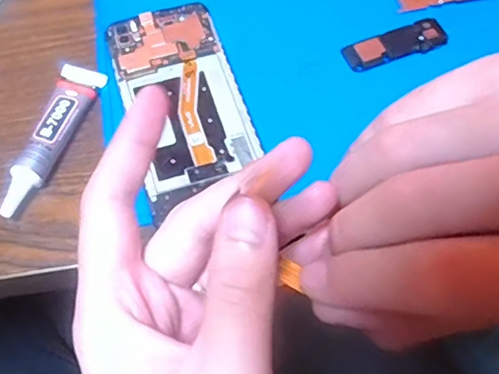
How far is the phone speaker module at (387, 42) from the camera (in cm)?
34.6
